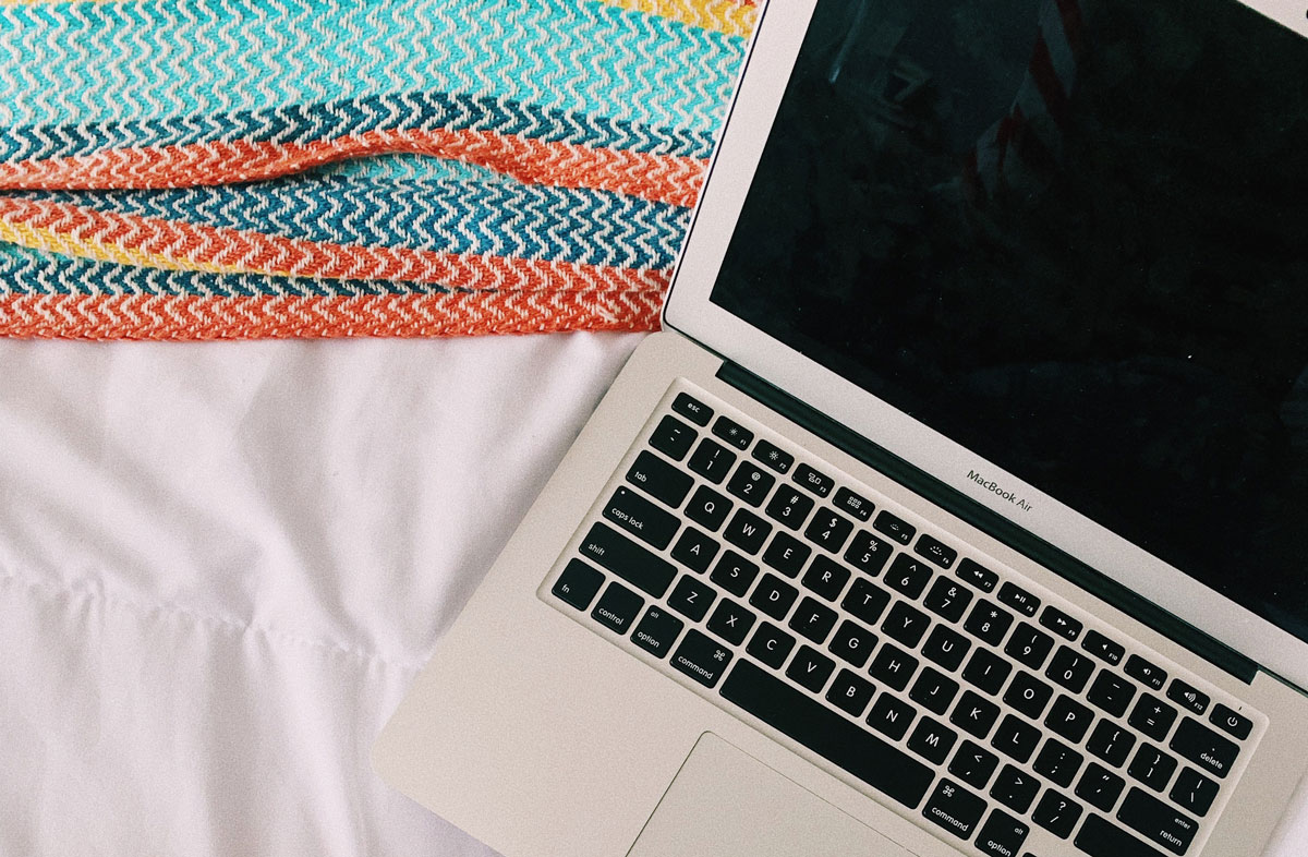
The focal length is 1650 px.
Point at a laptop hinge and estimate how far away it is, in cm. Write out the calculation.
Location: (992, 522)
Endpoints: (721, 369), (1255, 675)
Size in the image = sqrt((1255 - 721)^2 + (675 - 369)^2) = 615 px
Physical size ≈ 25.7 cm
Distance from the camera = focal length * physical size / size in the image = 1650 * 25.7 / 615 = 69.0 cm
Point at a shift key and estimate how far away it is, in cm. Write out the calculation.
Location: (628, 560)
Endpoints: (586, 535), (671, 583)
Size in the image = sqrt((671 - 586)^2 + (583 - 535)^2) = 98 px
Physical size ≈ 4.0 cm
Distance from the camera = focal length * physical size / size in the image = 1650 * 4.0 / 98 = 67.3 cm
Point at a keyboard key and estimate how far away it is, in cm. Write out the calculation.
Location: (830, 735)
Endpoints: (730, 675), (927, 791)
Size in the image = sqrt((927 - 730)^2 + (791 - 675)^2) = 229 px
Physical size ≈ 9.2 cm
Distance from the camera = focal length * physical size / size in the image = 1650 * 9.2 / 229 = 66.3 cm
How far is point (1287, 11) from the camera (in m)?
0.583
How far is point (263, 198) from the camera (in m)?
0.728
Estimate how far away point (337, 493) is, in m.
0.716
